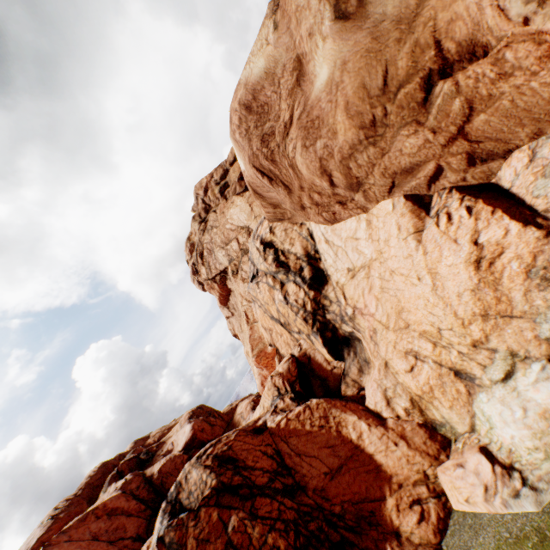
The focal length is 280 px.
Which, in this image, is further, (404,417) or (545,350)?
(404,417)

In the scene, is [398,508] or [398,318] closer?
[398,508]

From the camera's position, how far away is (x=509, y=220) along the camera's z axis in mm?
6184

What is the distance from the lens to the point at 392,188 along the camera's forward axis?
8945mm

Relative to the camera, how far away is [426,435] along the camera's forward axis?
7594mm

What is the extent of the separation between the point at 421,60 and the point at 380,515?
1097 centimetres

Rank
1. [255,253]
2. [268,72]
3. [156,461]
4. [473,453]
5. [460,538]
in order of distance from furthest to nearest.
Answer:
[156,461]
[255,253]
[268,72]
[473,453]
[460,538]

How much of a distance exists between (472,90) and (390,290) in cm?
570

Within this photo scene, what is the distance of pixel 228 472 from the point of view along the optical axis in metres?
8.71

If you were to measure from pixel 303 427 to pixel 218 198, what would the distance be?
3219cm

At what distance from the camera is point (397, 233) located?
29.0 ft

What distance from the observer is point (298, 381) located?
41.2 ft

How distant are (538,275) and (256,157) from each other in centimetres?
1056

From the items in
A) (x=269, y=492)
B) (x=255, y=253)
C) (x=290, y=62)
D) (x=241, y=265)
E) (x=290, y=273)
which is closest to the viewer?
(x=269, y=492)

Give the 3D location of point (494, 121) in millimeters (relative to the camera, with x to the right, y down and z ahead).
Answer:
(5018, -3506, 6285)

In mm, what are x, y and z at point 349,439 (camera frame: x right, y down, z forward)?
(2388, 5288, 8836)

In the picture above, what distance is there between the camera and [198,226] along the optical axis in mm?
36938

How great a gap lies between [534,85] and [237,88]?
10251 millimetres

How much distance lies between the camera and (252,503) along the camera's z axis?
7.79m

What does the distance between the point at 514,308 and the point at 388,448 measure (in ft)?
16.4

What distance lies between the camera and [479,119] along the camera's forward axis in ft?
21.1

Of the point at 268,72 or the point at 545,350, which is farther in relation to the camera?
the point at 268,72

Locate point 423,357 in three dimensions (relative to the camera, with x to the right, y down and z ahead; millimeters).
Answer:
(4338, 2427, 8047)
